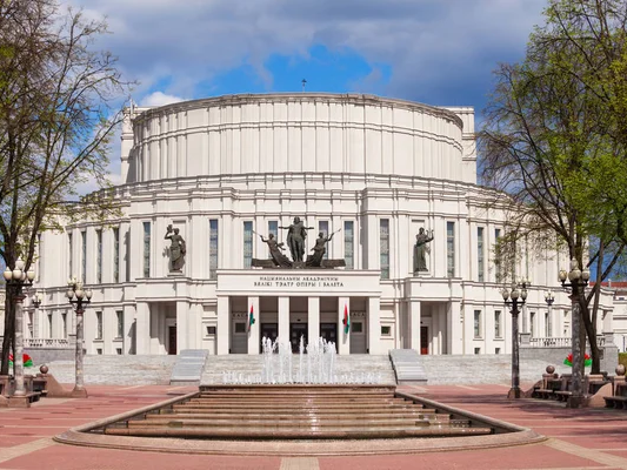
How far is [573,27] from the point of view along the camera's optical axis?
3286 cm

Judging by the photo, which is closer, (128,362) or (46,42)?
(46,42)

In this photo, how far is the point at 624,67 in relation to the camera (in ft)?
94.8

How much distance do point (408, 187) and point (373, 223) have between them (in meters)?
5.29

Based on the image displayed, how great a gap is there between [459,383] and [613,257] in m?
18.6

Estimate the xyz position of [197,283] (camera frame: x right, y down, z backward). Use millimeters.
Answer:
(-8296, 3478, -71691)

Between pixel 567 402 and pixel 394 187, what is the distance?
147 ft

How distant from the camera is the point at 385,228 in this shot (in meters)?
74.1

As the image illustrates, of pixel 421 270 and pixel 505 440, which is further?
pixel 421 270

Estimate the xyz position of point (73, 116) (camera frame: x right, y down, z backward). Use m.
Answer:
(-8.69, -4.28, -36.37)

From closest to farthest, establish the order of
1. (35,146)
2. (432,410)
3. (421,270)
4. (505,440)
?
(505,440) < (432,410) < (35,146) < (421,270)

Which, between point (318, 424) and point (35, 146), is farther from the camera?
point (35, 146)

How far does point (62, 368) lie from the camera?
57.0 metres

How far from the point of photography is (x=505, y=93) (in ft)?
121

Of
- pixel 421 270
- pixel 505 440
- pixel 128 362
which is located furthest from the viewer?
pixel 421 270

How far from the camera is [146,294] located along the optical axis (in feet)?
231

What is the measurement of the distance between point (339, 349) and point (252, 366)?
36.8 ft

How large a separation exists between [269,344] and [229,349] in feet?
16.5

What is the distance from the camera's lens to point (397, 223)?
242 feet

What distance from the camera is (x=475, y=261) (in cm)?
7558

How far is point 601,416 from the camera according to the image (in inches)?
1070

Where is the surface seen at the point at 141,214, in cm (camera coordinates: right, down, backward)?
(-1283, -154, -7512)

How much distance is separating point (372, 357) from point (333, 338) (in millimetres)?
11039
